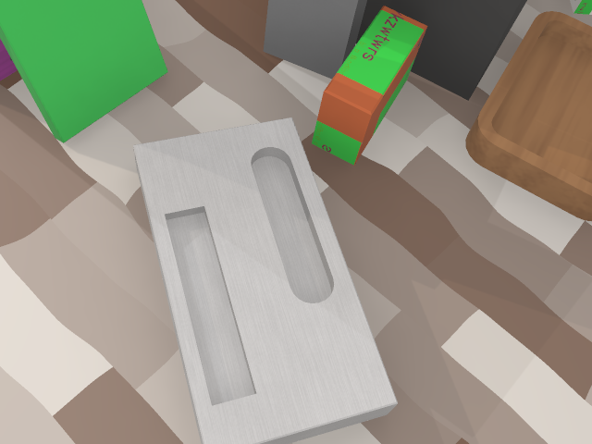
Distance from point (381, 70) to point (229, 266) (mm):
99
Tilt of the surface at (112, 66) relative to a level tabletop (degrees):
67
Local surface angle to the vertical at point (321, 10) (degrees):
0
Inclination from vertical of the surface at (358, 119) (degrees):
0
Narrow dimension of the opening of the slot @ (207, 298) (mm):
15
